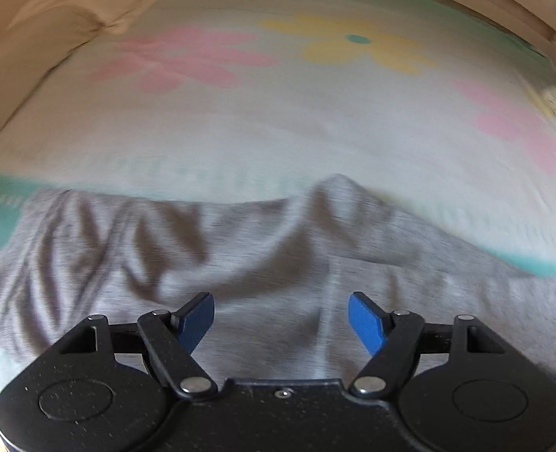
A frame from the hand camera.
Q: how much farther is point <377, 328> compared to point <331, 425>
Give it in centimeters.
A: Looks like 5.1 centimetres.
Q: Looking at this photo, what's the depth of the grey pants at <242, 248>? Give it in centimeters.
A: 24.0 centimetres from the camera.
Q: Answer this for the image: point <229, 53> closer to the camera than the flowered bed sheet at <321, 129>? (yes/no)
A: No.
Q: Give the depth of point <258, 281> relative to the camera. Give it in centimeters.
A: Its depth is about 22.1 centimetres.
Q: Which is nearer to us in this shot, point <314, 256> or point <191, 136>?
A: Point <314, 256> sits closer.
Q: how far away is point <486, 260> from the camera in this shot
Give it in centimeters.
A: 25.9 centimetres from the camera.
Q: What is the direct line distance between point <229, 53> and the flowered bed sheet at <321, 129>? Give it in centimeters.
A: Looks like 20.6 centimetres.
